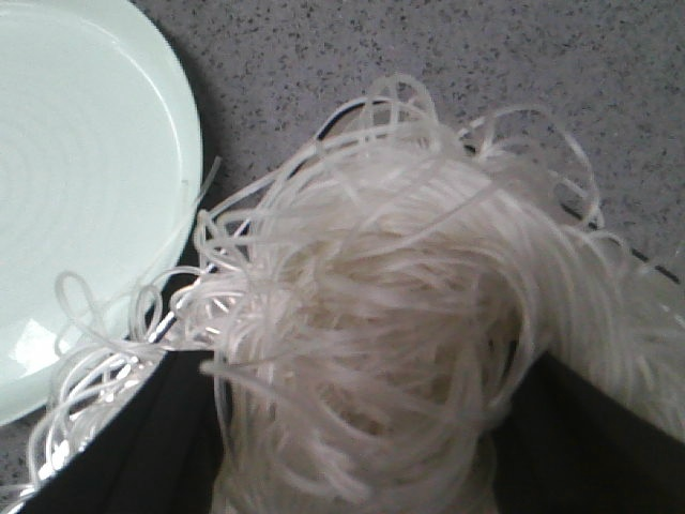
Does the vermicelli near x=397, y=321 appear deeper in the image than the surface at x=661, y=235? no
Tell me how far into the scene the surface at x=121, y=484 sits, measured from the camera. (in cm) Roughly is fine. 7 cm
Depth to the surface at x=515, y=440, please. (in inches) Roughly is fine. 3 in
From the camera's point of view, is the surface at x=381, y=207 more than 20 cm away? no
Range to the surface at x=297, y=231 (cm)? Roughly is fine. 12 cm
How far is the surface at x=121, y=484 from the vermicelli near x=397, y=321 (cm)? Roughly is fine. 5 cm
